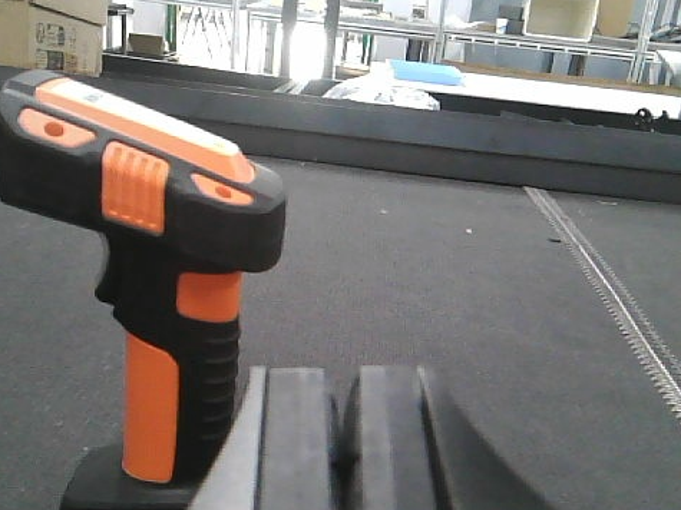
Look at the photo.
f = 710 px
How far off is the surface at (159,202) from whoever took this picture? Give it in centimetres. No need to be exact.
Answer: 24 centimetres
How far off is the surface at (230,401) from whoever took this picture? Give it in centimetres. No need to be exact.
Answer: 30 centimetres
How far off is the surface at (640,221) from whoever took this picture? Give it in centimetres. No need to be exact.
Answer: 84 centimetres
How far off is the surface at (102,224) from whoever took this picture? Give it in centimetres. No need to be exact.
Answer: 24 centimetres
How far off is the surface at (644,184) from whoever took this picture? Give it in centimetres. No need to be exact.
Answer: 92 centimetres
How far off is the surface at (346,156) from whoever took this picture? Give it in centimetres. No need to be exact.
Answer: 93 centimetres
